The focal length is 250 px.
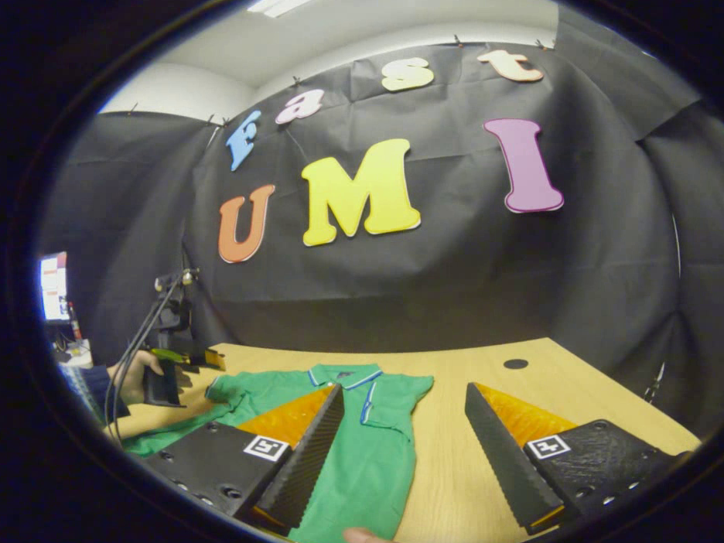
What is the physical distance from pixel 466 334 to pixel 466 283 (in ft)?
0.51

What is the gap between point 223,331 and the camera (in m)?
0.86

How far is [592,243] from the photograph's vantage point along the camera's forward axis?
402 mm

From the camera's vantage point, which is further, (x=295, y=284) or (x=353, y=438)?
(x=295, y=284)

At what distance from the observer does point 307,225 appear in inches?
27.99

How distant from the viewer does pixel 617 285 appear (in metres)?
0.36

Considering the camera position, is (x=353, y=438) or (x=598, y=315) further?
(x=598, y=315)

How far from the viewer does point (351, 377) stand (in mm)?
497

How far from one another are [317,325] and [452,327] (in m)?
0.38

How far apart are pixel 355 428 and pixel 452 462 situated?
162 mm

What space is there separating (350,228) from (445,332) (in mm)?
395

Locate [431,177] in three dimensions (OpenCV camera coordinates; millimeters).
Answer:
(167, -274, 572)

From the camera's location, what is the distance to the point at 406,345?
0.62m

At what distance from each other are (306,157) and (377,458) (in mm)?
902

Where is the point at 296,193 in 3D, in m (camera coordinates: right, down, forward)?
(-0.218, -0.281, 0.746)

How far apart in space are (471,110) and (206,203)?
3.713ft

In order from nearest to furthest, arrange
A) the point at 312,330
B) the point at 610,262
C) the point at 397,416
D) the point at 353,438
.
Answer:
1. the point at 353,438
2. the point at 397,416
3. the point at 610,262
4. the point at 312,330

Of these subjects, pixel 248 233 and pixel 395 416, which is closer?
pixel 395 416

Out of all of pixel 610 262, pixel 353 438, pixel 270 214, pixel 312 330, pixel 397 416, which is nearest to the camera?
pixel 353 438

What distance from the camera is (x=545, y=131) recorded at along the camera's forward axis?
42.5 centimetres

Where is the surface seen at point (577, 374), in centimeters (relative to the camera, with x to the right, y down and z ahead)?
(39.0, 22.1, 28.9)

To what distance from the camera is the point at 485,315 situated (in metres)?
0.55

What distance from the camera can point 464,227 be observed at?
53.1 cm
